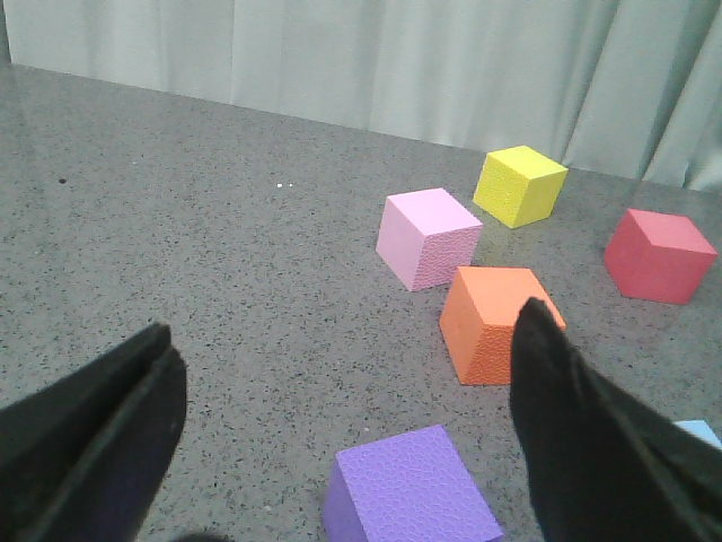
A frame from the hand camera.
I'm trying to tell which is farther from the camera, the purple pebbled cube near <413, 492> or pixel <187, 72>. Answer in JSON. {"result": "pixel <187, 72>"}
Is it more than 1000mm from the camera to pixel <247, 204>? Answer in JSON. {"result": false}
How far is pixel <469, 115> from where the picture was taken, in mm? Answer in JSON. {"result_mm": 699}
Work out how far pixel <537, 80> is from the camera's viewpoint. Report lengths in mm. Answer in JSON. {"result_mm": 665}
